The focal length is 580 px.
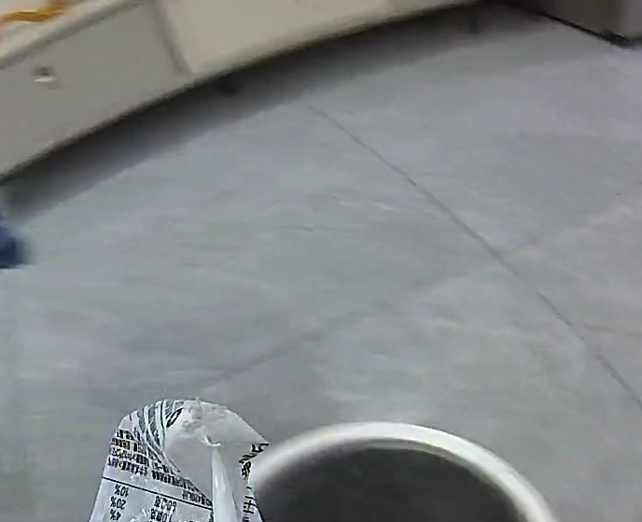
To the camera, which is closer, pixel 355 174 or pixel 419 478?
pixel 419 478

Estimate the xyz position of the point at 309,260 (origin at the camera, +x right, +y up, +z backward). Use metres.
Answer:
(-0.019, 0.002, -0.947)

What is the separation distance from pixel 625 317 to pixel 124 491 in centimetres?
77.5

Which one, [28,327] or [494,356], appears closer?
[494,356]

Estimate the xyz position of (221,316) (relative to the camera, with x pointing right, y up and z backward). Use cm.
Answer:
(-15.4, -8.4, -88.4)

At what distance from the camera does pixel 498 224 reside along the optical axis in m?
0.933

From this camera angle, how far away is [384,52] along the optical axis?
5.335 feet

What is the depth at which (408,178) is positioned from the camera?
1085 millimetres

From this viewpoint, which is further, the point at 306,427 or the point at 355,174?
the point at 355,174

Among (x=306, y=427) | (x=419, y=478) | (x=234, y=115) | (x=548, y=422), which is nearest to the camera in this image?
(x=419, y=478)

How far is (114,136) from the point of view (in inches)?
60.90

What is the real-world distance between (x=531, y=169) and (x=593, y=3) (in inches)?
35.33

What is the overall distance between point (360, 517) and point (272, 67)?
1.505 m

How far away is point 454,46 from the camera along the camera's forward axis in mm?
1597

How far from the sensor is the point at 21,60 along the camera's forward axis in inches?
46.55

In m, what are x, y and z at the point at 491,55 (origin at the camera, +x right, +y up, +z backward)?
(0.483, 0.595, -1.511)

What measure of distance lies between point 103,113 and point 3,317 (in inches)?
23.38

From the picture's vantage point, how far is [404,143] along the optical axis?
1.188 m

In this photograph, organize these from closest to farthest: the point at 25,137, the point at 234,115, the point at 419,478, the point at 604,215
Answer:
the point at 419,478 < the point at 604,215 < the point at 25,137 < the point at 234,115

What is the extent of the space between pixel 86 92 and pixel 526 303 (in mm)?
1106

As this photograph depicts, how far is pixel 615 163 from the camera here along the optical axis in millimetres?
1031

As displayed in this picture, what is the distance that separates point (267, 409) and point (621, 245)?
2.030ft

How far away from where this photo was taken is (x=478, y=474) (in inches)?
13.27
